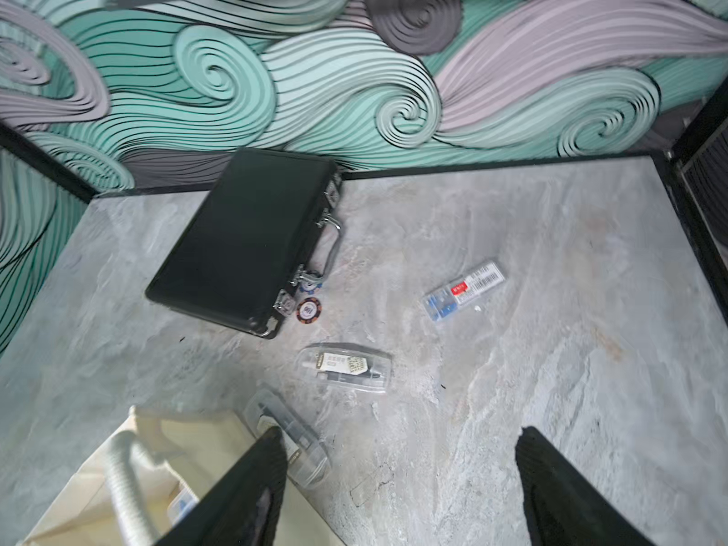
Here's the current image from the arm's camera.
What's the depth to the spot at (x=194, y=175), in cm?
Depth: 69.6 centimeters.

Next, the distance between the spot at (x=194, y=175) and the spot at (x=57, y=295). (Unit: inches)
About 12.5 inches.

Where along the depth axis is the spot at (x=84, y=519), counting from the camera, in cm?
About 32.0 centimeters.

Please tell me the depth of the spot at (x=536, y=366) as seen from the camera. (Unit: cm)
39.1 centimeters, roughly.

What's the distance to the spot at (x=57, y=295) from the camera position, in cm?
62.4 centimeters.

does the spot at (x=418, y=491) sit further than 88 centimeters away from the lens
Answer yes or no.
no

